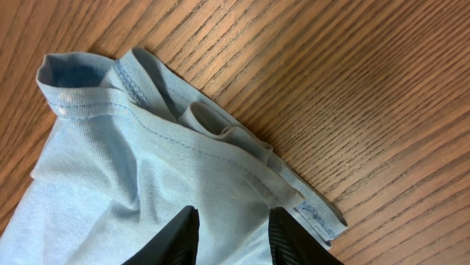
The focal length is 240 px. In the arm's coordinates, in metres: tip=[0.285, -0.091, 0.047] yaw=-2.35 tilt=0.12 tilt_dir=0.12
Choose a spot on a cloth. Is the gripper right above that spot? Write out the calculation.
Cloth: at (149, 153)
Spot straight below the gripper: (239, 174)
Error right in the picture ≈ -0.051 m
Error up in the picture ≈ 0.007 m
Picture right, in the arm's axes = (cos(yaw), sin(yaw)) = (cos(-2.35), sin(-2.35)) = (-0.703, -0.711)
Picture up, in the arm's axes = (-sin(yaw), cos(yaw)) = (0.711, -0.703)
Move = error right × picture right + error up × picture up = -0.051 × (-0.703, -0.711) + 0.007 × (0.711, -0.703) = (0.041, 0.031) m
New position = tip + move = (0.285, -0.091) + (0.041, 0.031) = (0.326, -0.060) m
Distance to move = √(0.041² + 0.031²) = 0.051 m
Lined up (within 0.02 m)? 0.051 ≥ 0.02, so no
